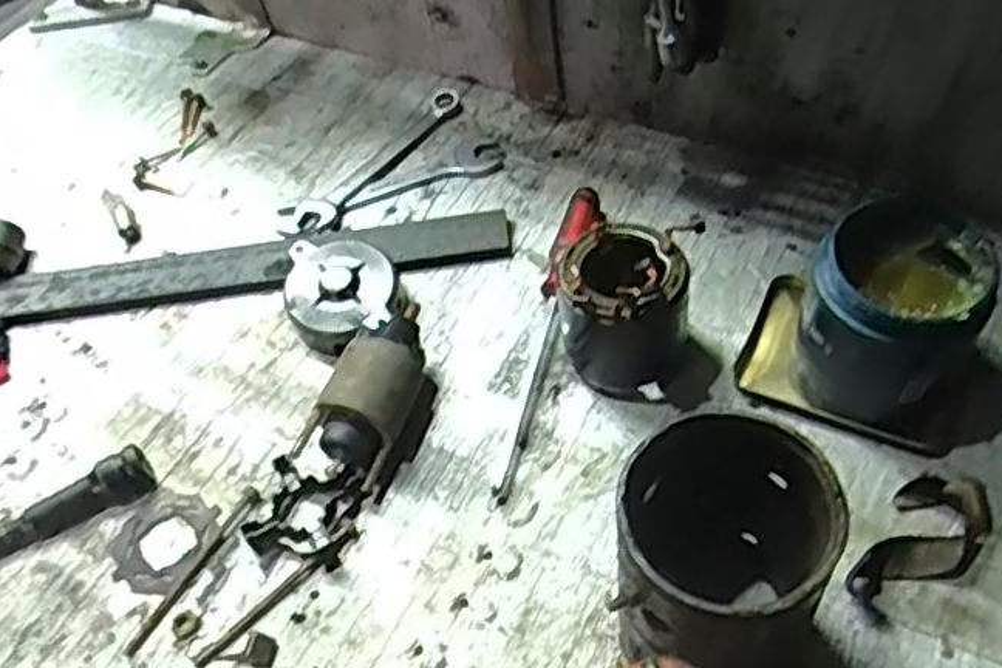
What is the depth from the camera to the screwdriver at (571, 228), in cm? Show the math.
Edge pixels: (598, 192), (491, 495)
Physical size across the view ≈ 20.1 cm
Size in the image = √((598 − 491)² + (495 − 192)²) = 321 px
Focal length ≈ 920 px
Depth = focal length × physical size ÷ size in the image = 920 × 20.1 ÷ 321 = 57.6 cm
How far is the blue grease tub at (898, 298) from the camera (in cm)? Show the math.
Edge pixels: (887, 199), (887, 421)
Physical size across the view ≈ 12.3 cm
Size in the image = 421 − 199 = 222 px
Depth = focal length × physical size ÷ size in the image = 920 × 12.3 ÷ 222 = 51.0 cm
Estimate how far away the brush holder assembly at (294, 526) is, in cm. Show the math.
Edge pixels: (241, 524), (353, 523)
Physical size across the view ≈ 6.2 cm
Size in the image = √((353 − 241)² + (524 − 523)²) = 112 px
Depth = focal length × physical size ÷ size in the image = 920 × 6.2 ÷ 112 = 50.9 cm
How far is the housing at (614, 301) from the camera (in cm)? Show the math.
Edge pixels: (622, 222), (622, 400)
Physical size across the view ≈ 10.3 cm
Size in the image = 400 − 222 = 178 px
Depth = focal length × physical size ÷ size in the image = 920 × 10.3 ÷ 178 = 53.2 cm
